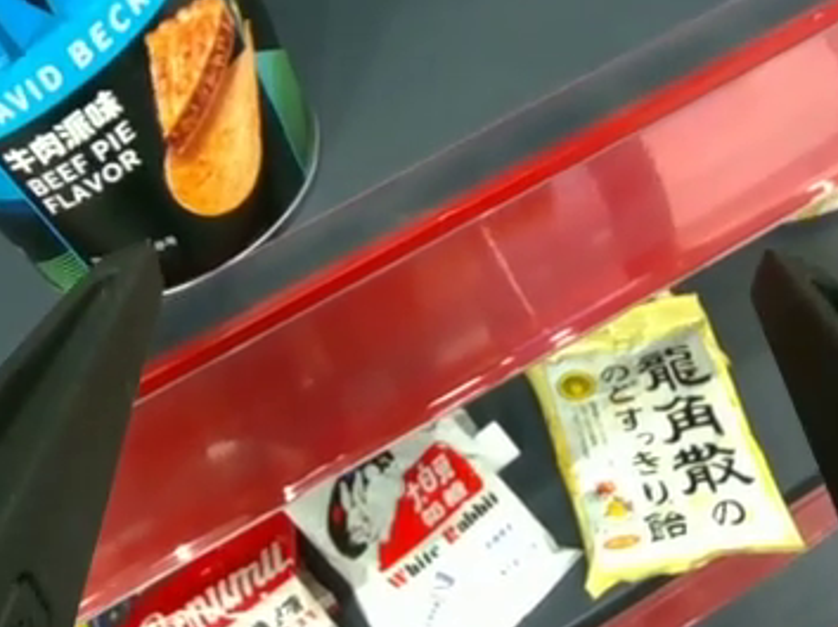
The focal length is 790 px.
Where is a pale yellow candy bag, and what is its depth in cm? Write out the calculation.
Location: (680, 505)
Opposite edges: (559, 469), (744, 418)
Size in pixels = √((744 - 559)² + (469 - 418)²) = 192 px
True size ≈ 12.6 cm
Depth = focal length · true size / size in pixels = 790 · 12.6 / 192 = 51.8 cm
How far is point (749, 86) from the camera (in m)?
0.158
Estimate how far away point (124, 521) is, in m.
0.148
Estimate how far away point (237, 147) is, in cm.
13.6
